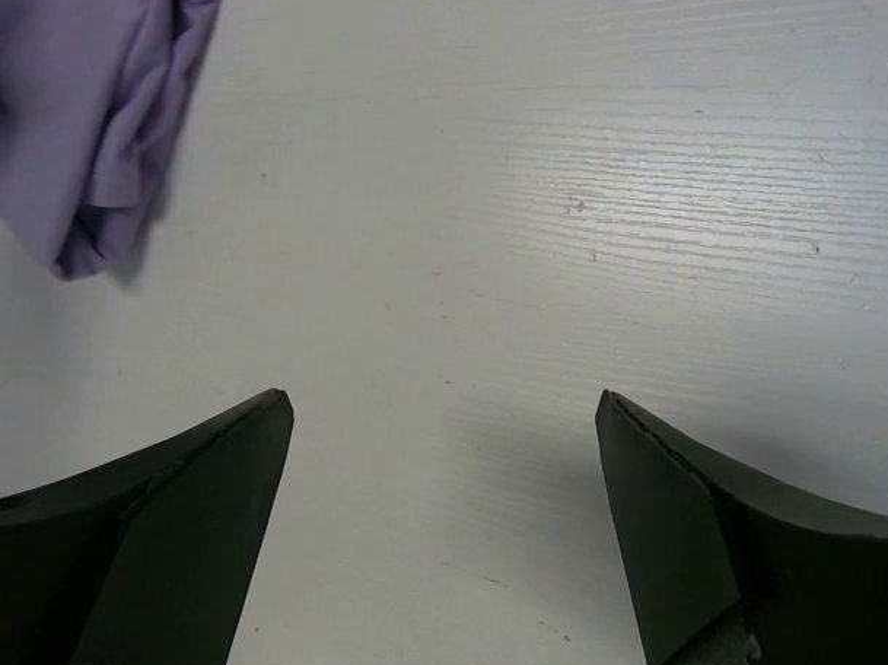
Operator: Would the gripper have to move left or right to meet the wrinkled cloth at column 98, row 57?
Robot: left
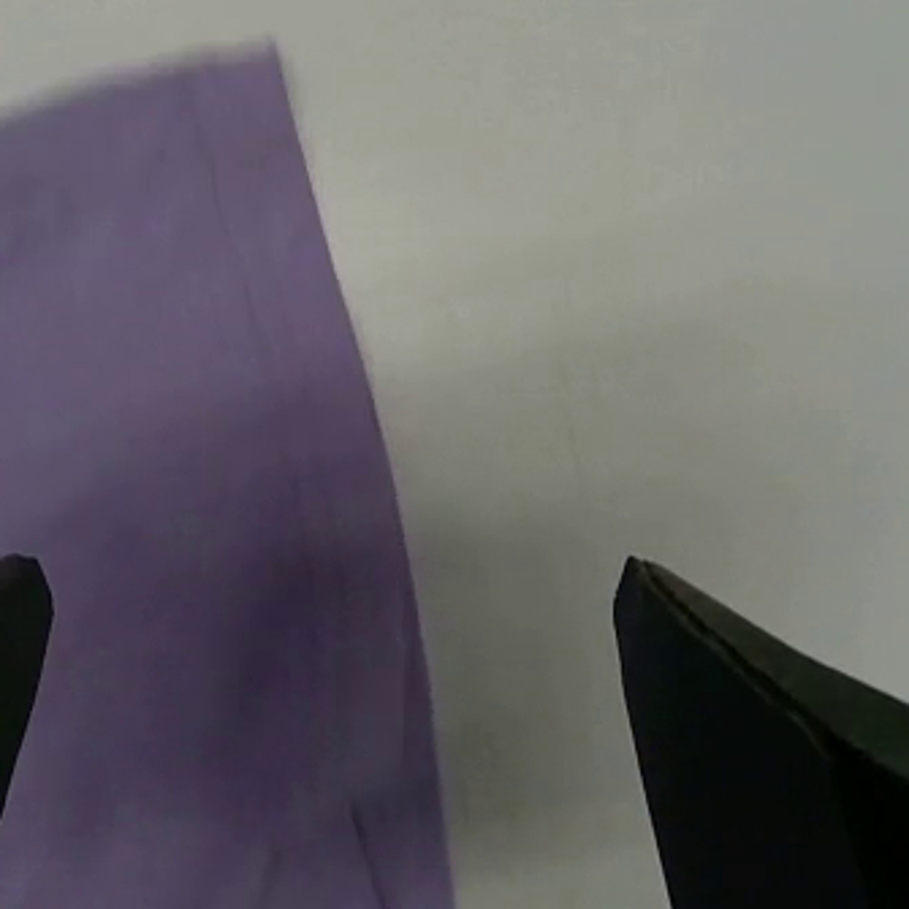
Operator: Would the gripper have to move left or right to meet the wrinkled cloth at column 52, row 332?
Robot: left
